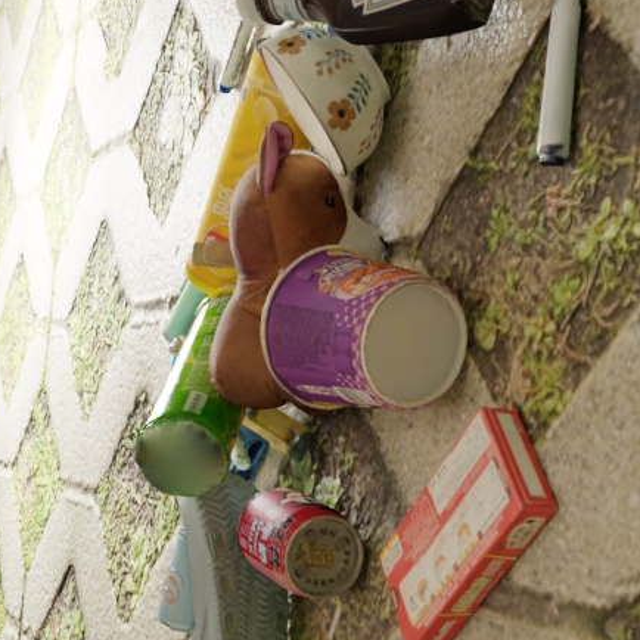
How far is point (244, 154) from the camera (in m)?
1.089
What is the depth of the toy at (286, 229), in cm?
97.0
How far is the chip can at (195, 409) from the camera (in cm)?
105.8
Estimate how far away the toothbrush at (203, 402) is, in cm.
116.9
